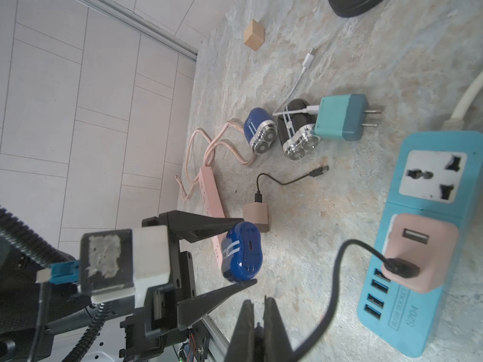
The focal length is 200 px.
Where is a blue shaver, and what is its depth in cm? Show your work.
Position in the image: (239, 257)
Edge pixels: (221, 252), (262, 251)
Apparent size = sqrt((262 - 221)^2 + (252 - 251)^2) = 41 px
Actual size ≈ 4.6 cm
Depth = focal length * actual size / apparent size = 200 * 4.6 / 41 = 22.4 cm
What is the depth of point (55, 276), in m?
0.12
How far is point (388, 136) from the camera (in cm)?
20.6
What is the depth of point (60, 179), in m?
0.58
